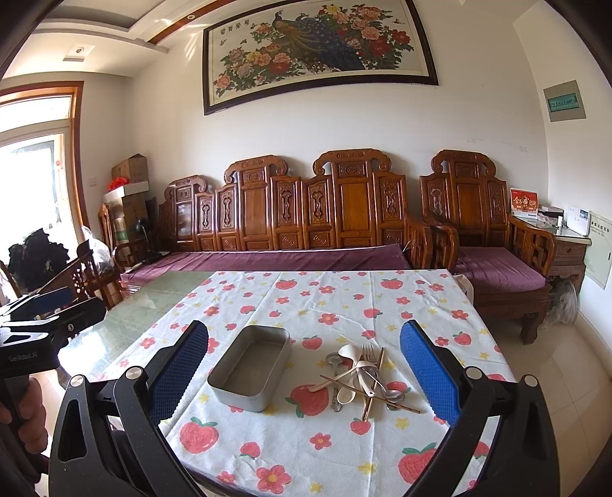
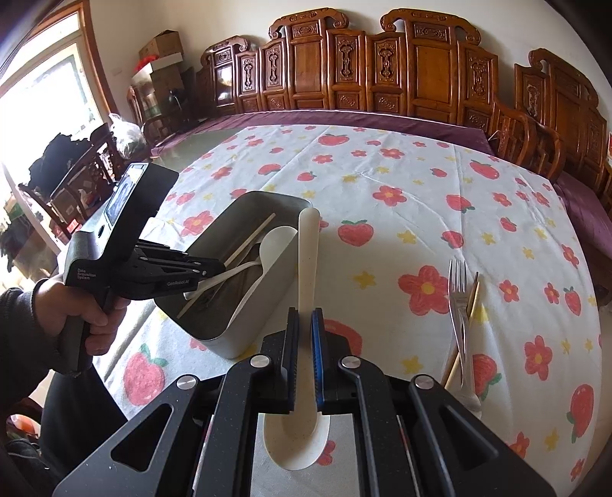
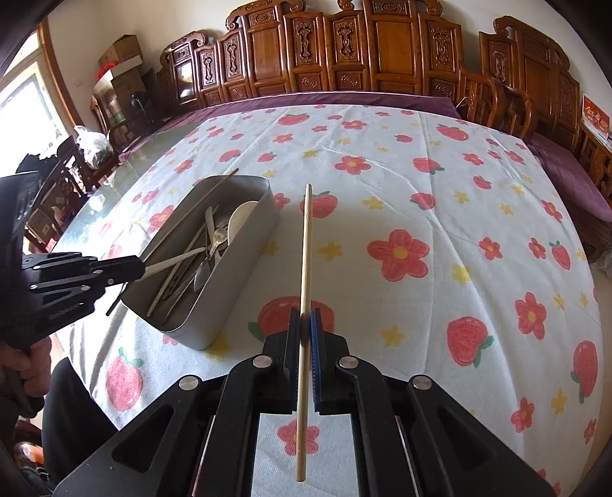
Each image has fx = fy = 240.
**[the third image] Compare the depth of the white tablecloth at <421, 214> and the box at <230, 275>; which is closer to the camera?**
box

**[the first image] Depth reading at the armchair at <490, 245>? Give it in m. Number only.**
1.25

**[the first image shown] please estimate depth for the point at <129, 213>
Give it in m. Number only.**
1.66

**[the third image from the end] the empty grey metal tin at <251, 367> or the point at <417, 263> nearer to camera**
empty grey metal tin at <251, 367>

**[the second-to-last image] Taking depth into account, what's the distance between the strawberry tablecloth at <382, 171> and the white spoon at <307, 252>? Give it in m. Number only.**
0.35

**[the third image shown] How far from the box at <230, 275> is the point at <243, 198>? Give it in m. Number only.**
0.14

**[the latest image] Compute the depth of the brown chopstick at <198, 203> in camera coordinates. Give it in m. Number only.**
0.30

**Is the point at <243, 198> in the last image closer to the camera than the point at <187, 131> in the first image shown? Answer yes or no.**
yes

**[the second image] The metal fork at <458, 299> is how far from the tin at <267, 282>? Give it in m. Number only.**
0.21

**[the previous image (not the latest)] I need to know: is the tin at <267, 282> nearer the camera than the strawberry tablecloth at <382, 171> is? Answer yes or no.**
yes

